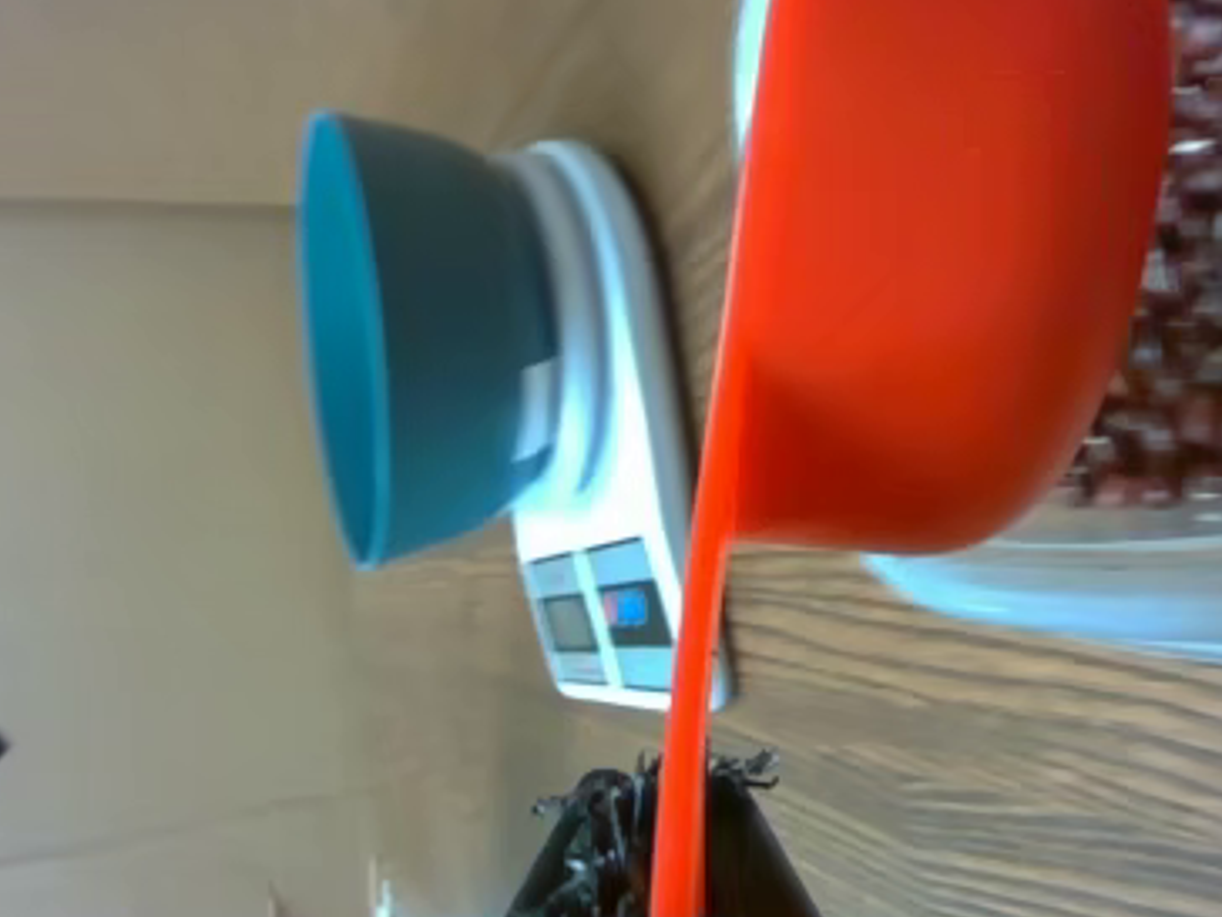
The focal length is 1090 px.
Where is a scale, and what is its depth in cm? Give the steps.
Pixel: (605, 505)
Edges: (588, 151), (608, 701)
Span in the image = sqrt((608 - 588)^2 + (701 - 151)^2) = 550 px
Real span ≈ 21.0 cm
Distance from the camera = focal length * real span / span in the image = 1090 * 21.0 / 550 = 41.6 cm
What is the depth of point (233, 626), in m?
1.083
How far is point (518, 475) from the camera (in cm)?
38.0
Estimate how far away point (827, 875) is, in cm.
32.2
